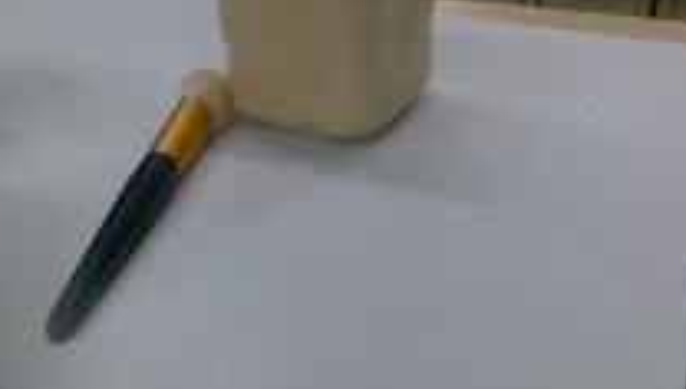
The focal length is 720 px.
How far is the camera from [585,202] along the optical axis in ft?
0.924

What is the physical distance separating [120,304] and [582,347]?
0.483 ft

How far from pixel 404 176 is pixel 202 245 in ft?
0.296

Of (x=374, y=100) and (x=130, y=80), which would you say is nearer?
(x=374, y=100)

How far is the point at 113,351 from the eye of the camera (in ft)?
0.718

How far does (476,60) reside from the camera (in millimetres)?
407

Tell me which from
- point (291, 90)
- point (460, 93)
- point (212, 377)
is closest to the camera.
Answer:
point (212, 377)

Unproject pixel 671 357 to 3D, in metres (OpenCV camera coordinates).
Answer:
(0.093, 0.047, 0.211)

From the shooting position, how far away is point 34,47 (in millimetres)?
470

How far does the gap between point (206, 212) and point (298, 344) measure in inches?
3.45

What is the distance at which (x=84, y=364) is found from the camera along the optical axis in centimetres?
21.3

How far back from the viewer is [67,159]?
32.9 centimetres

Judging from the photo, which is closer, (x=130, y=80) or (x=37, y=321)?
(x=37, y=321)

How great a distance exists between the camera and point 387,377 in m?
0.207

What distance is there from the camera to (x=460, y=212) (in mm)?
279

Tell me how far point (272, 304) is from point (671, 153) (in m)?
0.184

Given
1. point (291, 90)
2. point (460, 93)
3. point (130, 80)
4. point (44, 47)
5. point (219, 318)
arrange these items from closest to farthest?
point (219, 318)
point (291, 90)
point (460, 93)
point (130, 80)
point (44, 47)

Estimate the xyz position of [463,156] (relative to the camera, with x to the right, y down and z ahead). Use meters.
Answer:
(0.051, -0.016, 0.316)

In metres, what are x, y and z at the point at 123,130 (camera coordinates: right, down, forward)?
(-0.111, -0.033, 0.354)

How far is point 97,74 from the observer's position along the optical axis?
42.1 cm

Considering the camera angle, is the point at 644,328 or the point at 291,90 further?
the point at 291,90

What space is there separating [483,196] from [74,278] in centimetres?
15.7

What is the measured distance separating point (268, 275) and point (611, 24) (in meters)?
0.355
